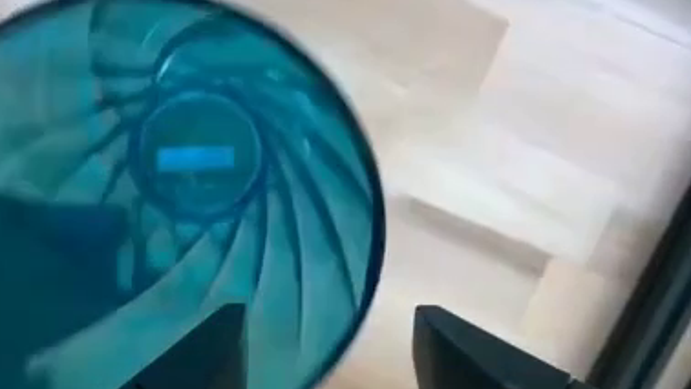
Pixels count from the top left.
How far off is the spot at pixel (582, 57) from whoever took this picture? 0.290 m
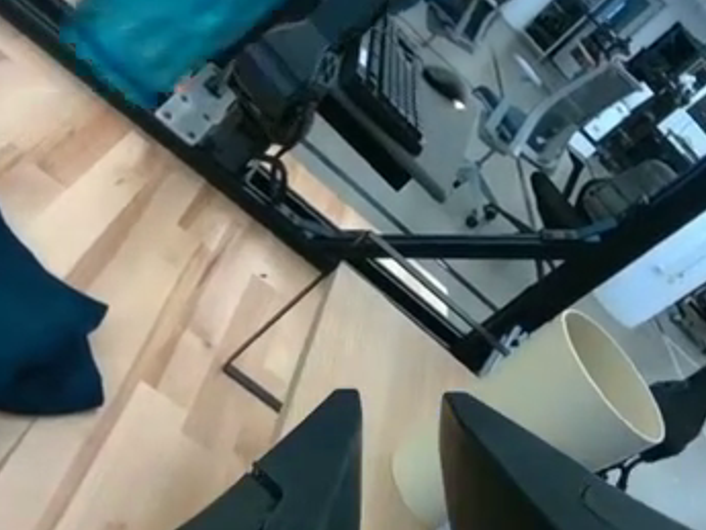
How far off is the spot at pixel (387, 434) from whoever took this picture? 0.426 m
